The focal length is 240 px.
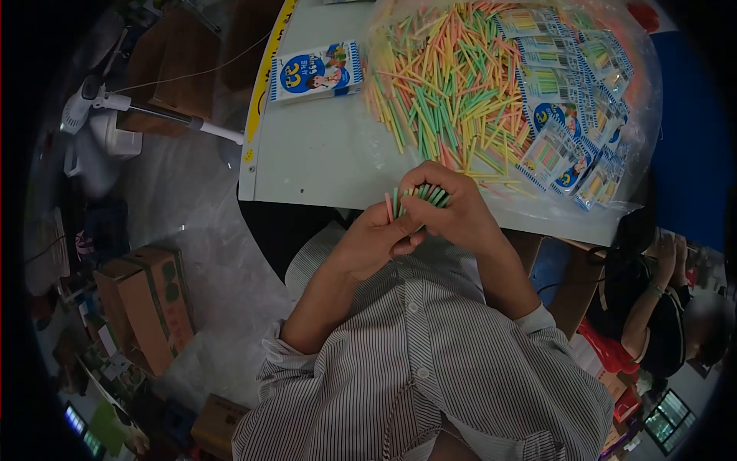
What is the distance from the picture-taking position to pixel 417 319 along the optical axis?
0.250 meters

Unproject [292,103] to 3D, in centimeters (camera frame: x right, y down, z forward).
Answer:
(-11.2, -16.6, 23.6)

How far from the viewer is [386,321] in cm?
24.9

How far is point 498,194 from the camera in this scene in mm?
280

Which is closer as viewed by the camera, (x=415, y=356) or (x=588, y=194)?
(x=415, y=356)

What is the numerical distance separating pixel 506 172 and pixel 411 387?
0.279 meters

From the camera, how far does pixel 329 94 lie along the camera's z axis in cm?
23.6

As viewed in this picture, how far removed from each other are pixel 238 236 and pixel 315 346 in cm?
92.3

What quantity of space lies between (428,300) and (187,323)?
136.7 centimetres

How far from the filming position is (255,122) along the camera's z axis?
0.779 feet

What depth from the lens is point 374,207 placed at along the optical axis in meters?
0.230

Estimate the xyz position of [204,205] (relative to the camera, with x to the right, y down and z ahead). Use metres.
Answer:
(-0.850, -0.165, 0.863)

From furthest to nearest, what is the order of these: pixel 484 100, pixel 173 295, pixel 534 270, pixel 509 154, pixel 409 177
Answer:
pixel 173 295
pixel 534 270
pixel 509 154
pixel 484 100
pixel 409 177

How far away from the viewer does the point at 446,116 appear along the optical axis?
0.250 meters

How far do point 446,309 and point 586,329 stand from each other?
1.037 m

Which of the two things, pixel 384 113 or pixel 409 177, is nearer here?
pixel 409 177

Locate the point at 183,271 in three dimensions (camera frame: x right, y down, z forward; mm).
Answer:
(-1089, 168, 919)

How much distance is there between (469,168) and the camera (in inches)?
10.57

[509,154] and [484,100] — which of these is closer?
[484,100]

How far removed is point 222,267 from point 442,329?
3.681 ft

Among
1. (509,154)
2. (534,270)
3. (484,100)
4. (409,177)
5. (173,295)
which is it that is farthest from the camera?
(173,295)

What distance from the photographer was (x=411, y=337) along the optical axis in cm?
23.4

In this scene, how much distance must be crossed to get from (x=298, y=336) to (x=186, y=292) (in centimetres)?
124.0
